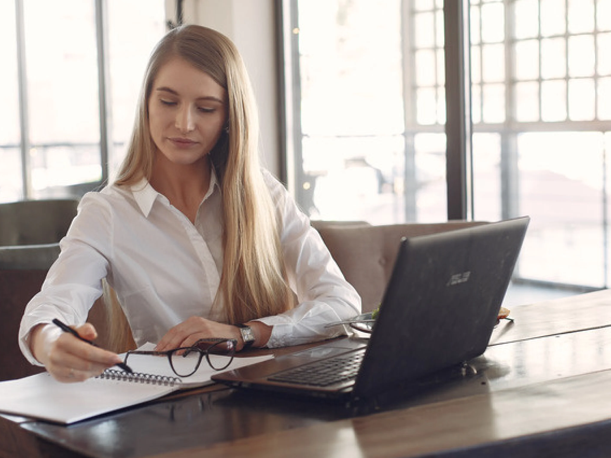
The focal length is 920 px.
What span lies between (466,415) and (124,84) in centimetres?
498

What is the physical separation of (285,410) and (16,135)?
5.11 meters

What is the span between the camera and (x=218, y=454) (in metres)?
1.01

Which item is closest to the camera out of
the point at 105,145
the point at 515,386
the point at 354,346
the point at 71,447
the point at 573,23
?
the point at 71,447

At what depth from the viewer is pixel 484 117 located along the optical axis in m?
3.71

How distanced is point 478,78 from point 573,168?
1.97 feet

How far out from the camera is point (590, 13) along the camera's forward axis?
3257 millimetres

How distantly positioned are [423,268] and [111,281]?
33.6 inches

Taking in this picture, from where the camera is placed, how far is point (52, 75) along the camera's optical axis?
5899 mm

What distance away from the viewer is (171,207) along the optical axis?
6.19 ft

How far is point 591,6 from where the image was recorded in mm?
3253

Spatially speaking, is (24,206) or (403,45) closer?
(24,206)

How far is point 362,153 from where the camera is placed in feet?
14.6

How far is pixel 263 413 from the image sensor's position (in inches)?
46.6

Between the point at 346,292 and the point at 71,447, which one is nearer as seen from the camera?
the point at 71,447

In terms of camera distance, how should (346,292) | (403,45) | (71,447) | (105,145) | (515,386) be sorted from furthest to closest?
(105,145) → (403,45) → (346,292) → (515,386) → (71,447)

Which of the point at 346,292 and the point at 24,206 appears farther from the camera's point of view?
the point at 24,206

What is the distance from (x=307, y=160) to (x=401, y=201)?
832 millimetres

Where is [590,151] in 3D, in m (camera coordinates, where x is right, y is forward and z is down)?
(1.02, 3.29, -0.28)

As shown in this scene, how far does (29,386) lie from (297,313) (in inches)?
21.9

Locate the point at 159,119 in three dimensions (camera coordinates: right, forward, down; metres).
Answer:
(-0.29, 1.84, -0.22)

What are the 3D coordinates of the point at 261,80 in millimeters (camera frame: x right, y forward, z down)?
(-233, 4900, -788)

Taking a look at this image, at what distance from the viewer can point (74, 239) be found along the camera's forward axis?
69.5 inches
